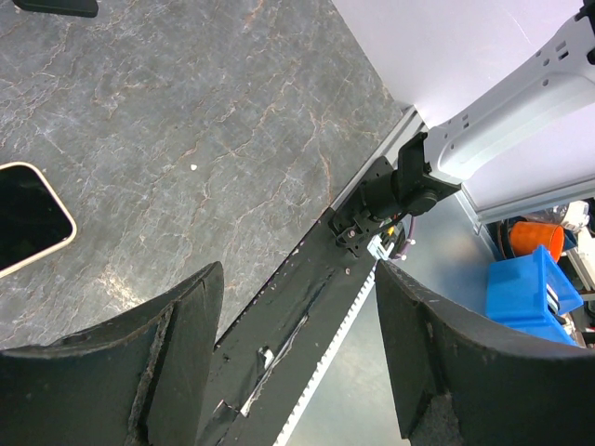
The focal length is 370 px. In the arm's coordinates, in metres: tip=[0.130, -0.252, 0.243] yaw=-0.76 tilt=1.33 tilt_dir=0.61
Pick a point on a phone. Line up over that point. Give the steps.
Phone: pixel (38, 227)
Spot straight below the gripper: (137, 322)
Gap right in the image ~ -0.089 m
Gap up in the image ~ 0.066 m
Image right, in the arm's axes = (cos(yaw), sin(yaw)) = (cos(-0.76), sin(-0.76)) = (0.725, -0.689)
Image up, in the arm's axes = (-sin(yaw), cos(yaw)) = (0.689, 0.725)
Move = gap right * image right + gap up * image up = -0.089 * (0.725, -0.689) + 0.066 * (0.689, 0.725) = (-0.019, 0.109) m
Target = tip + move = (0.130, -0.252) + (-0.019, 0.109) = (0.111, -0.143) m
Distance to move = sqrt((-0.019)**2 + 0.109**2) = 0.111 m
Already lined up (within 0.02 m)? 0.111 >= 0.02, so no
